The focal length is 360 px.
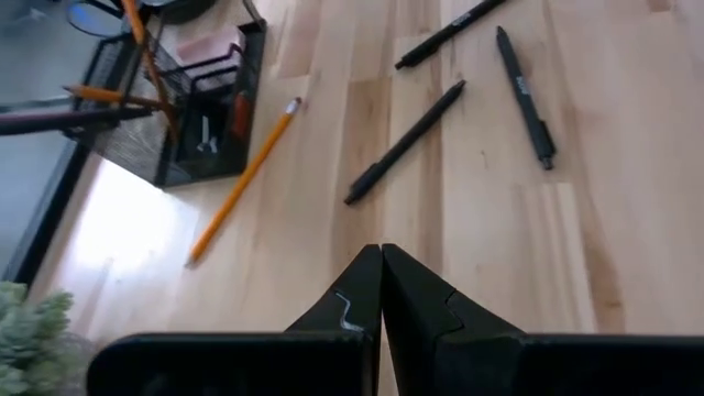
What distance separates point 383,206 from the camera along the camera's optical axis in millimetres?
280

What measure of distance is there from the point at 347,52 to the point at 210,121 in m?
0.154

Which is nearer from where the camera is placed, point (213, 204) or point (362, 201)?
point (362, 201)

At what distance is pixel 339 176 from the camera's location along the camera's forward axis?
303 mm

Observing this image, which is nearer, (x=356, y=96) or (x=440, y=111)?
(x=440, y=111)

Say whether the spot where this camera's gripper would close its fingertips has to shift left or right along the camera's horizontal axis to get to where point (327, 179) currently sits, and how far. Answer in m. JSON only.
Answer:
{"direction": "left", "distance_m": 0.033}

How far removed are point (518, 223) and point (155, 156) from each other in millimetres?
326

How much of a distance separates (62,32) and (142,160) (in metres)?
3.174

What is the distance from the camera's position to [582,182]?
0.799ft

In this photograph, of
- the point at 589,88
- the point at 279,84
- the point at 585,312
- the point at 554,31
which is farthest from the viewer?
the point at 279,84

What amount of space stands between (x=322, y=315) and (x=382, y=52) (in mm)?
331

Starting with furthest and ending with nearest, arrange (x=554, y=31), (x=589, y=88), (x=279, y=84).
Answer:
(x=279, y=84) → (x=554, y=31) → (x=589, y=88)

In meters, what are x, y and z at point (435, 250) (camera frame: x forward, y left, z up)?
(0.254, -0.057, -0.035)

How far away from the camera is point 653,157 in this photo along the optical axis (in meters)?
0.236

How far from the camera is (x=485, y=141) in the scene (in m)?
0.277

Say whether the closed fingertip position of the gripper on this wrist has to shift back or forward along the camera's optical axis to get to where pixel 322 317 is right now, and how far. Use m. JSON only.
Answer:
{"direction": "back", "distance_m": 0.047}

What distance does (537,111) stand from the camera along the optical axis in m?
0.274

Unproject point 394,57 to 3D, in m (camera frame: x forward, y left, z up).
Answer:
(0.340, -0.038, 0.137)

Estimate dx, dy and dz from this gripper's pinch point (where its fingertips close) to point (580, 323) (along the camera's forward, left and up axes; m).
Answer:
(0.101, -0.125, -0.054)

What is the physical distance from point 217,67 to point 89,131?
129mm

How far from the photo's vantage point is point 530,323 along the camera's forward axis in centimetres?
21.8

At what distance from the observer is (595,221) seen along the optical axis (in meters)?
0.231

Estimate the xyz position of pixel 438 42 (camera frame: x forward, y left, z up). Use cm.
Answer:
(32.7, -7.8, 14.7)

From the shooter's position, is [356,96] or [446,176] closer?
[446,176]

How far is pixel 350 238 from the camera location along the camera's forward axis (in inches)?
10.91

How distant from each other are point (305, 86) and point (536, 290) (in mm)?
274

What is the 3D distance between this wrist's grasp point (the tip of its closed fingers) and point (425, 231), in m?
0.158
